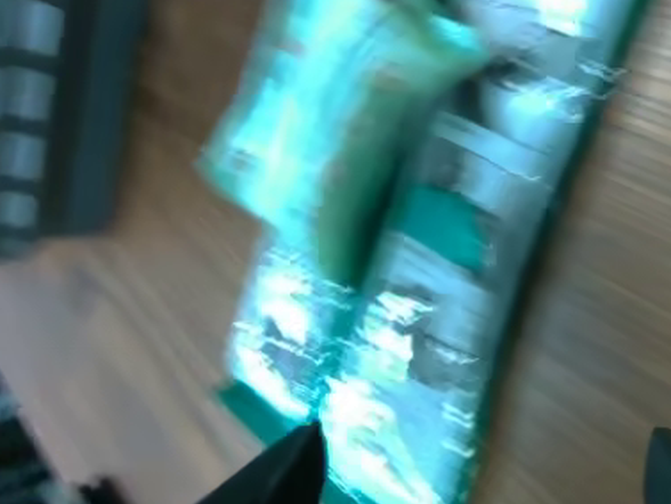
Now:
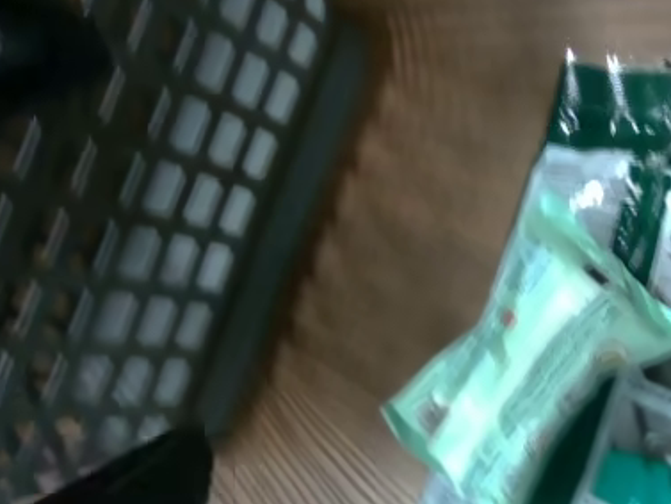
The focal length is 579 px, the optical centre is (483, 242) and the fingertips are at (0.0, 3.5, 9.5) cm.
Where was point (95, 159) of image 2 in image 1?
out of view
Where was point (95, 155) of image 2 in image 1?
out of view
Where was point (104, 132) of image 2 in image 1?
out of view
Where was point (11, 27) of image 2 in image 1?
out of view
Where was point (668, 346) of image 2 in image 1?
[447, 65]
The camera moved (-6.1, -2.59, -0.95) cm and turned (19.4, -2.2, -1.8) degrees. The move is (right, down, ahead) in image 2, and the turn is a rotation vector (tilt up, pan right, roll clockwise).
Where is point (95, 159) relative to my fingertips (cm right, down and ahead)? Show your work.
In image 1: out of view, so can't triangulate
Depth by eye ~ 27.0 cm
Right of the camera ~ -18.3 cm
Down from the camera ~ -3.9 cm
From the fingertips = (right, down, depth) - fingertips = (-18.3, -3.9, 27.0) - (0.0, 3.5, 9.5) = (-18.3, -7.4, 17.5) cm
Is that point where the fingertips would close? no
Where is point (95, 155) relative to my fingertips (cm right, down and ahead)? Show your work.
In image 1: out of view, so can't triangulate
Depth by eye ~ 26.9 cm
Right of the camera ~ -18.3 cm
Down from the camera ~ -4.1 cm
From the fingertips = (right, down, depth) - fingertips = (-18.3, -4.1, 26.9) - (0.0, 3.5, 9.5) = (-18.3, -7.6, 17.4) cm
Is that point where the fingertips would close? no
